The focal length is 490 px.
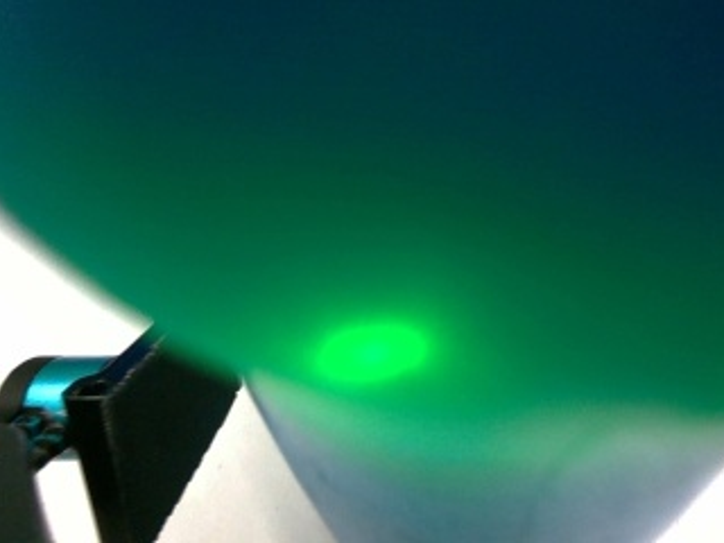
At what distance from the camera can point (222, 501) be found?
0.15 meters

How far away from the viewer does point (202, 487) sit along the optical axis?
157 millimetres

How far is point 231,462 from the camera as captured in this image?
160mm

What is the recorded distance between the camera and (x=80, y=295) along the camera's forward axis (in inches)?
8.33

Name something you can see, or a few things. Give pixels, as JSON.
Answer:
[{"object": "bottle", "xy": [426, 227]}]

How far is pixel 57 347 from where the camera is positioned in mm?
198

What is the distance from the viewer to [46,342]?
20.0 centimetres

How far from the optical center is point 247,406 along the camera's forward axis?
0.565 feet
